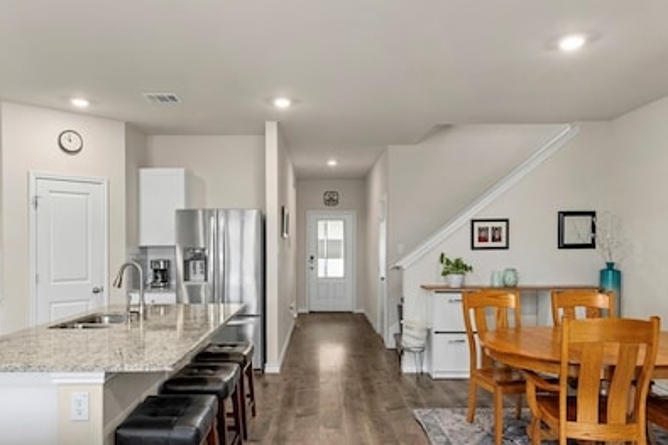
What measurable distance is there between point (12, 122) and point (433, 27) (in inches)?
151

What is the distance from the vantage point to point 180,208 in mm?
5744

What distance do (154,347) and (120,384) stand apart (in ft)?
0.76

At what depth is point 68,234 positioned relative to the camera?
16.5ft

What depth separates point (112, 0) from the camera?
288cm

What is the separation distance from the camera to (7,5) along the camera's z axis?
292cm

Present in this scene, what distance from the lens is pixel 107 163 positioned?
17.7 feet

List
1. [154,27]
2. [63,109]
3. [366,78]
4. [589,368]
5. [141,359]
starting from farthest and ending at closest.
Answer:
1. [63,109]
2. [366,78]
3. [154,27]
4. [589,368]
5. [141,359]

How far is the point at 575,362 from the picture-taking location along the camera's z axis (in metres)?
2.68

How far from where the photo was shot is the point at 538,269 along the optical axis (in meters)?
5.81

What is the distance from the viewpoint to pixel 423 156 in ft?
23.1

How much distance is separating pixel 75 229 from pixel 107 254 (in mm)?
392

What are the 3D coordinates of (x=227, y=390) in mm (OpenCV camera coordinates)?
(-599, 941, 2844)

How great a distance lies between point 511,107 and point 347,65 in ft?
6.53

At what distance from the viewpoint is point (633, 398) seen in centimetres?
284

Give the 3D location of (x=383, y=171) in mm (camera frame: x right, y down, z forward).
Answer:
(695, -707, 7622)

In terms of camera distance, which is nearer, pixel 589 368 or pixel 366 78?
pixel 589 368

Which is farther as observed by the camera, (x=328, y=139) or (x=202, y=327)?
(x=328, y=139)

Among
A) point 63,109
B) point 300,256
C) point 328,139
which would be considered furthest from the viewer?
point 300,256

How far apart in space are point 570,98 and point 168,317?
3.93 m

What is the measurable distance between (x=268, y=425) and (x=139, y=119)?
3417 millimetres

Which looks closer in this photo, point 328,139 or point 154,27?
point 154,27

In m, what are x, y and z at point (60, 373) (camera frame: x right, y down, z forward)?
(-1.07, 0.59, 1.97)
